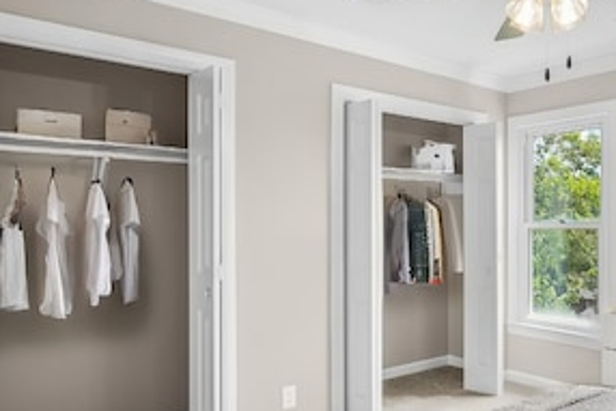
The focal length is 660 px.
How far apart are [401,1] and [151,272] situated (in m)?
2.26

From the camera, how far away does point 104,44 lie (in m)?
3.51

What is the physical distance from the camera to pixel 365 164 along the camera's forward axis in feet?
13.6

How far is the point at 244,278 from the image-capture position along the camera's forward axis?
3879 mm

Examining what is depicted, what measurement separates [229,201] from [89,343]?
129 centimetres

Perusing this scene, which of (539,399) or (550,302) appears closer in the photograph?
(539,399)

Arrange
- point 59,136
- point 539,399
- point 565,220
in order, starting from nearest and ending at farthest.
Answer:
1. point 539,399
2. point 59,136
3. point 565,220

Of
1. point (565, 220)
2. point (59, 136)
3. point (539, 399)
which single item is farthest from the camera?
point (565, 220)

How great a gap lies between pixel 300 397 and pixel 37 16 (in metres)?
2.44

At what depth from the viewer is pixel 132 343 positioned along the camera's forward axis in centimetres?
434

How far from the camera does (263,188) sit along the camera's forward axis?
13.0 feet

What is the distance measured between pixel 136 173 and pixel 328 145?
3.81 feet

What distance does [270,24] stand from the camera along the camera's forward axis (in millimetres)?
3990

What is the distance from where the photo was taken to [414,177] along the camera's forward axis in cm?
492

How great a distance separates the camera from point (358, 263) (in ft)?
13.7

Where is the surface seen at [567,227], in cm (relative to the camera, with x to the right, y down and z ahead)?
(197, 16, 473)

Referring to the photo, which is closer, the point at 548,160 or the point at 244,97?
the point at 244,97

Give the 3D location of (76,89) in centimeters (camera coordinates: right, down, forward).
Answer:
(-128, -66, 416)

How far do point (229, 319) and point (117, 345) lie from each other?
98cm

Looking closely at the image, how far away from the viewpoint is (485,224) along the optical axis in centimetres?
493

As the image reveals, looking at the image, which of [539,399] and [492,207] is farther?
[492,207]

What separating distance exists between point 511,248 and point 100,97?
10.2ft

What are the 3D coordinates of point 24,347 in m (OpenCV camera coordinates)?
(-1.51, 0.79, 4.02)
